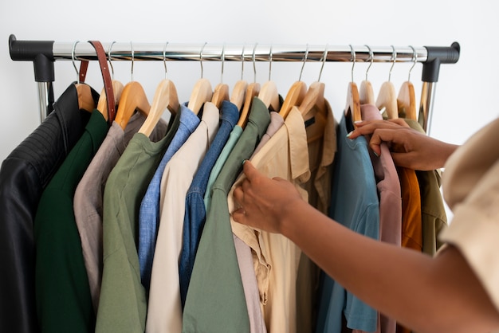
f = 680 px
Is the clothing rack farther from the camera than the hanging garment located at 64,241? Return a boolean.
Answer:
true
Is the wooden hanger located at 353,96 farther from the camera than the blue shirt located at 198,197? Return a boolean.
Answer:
true
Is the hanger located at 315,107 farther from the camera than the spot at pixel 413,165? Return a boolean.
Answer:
true
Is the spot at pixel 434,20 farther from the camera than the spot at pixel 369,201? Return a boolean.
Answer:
true
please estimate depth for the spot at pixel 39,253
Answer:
approximately 1.25 metres
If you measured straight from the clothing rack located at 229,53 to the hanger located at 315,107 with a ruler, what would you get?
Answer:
approximately 0.27 metres
